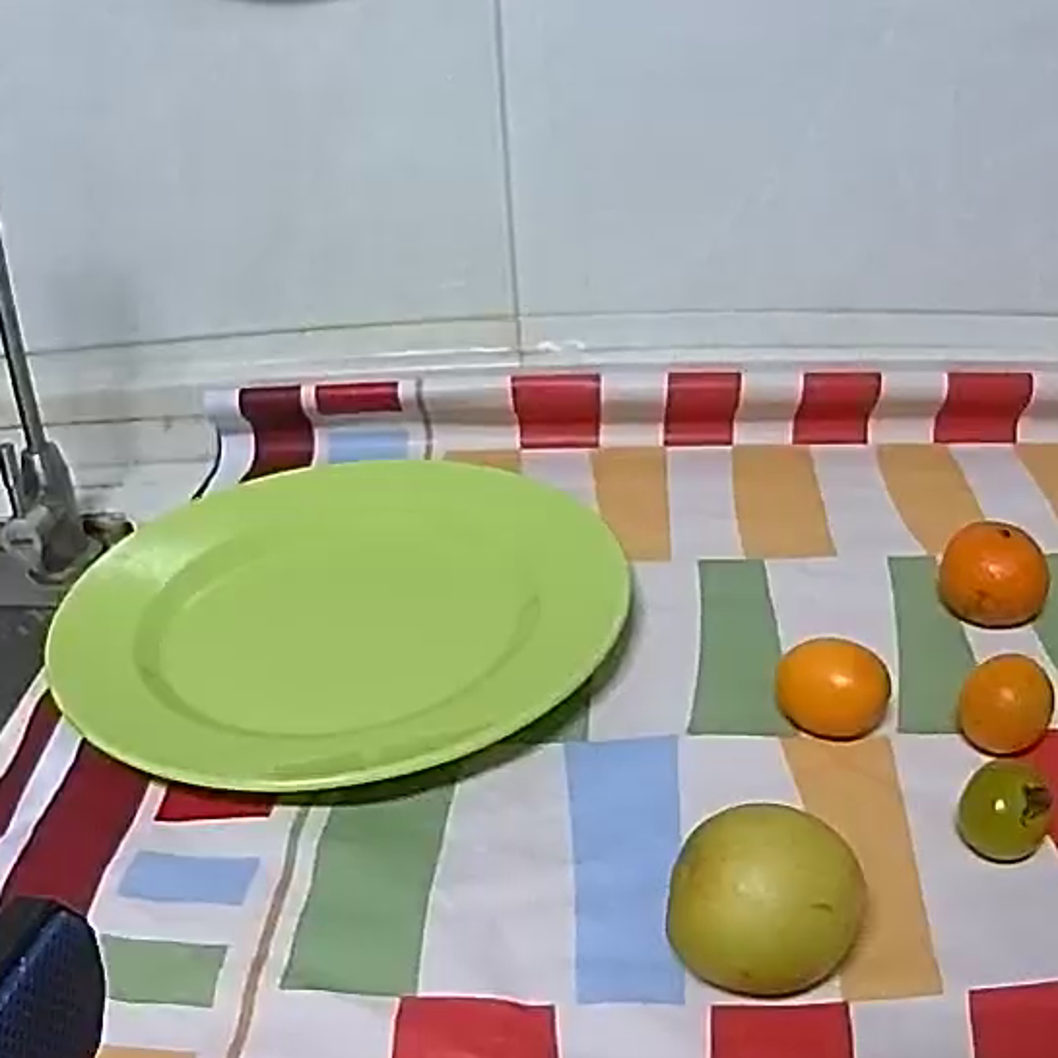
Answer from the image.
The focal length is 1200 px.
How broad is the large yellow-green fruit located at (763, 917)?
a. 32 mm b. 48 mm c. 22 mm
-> b
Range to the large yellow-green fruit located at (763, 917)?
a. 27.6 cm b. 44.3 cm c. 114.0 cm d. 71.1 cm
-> a
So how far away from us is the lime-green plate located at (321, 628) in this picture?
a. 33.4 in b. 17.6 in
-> b
